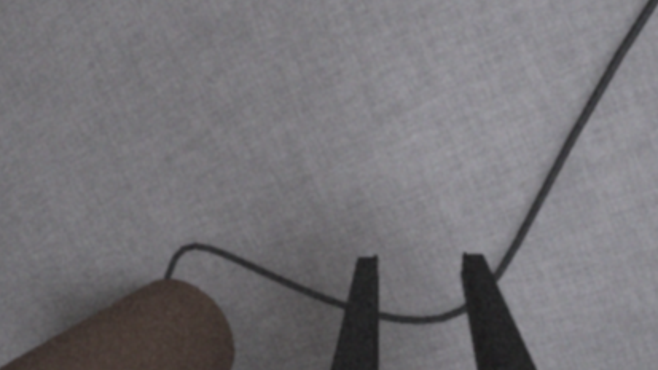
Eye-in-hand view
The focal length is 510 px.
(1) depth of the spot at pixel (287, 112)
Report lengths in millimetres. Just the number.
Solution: 271
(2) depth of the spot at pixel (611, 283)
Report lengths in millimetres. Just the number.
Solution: 224
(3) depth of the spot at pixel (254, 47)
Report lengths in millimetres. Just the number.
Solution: 270
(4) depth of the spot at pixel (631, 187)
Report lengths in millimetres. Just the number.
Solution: 210
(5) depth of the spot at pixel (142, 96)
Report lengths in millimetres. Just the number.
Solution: 307
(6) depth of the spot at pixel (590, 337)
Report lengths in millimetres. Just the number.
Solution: 233
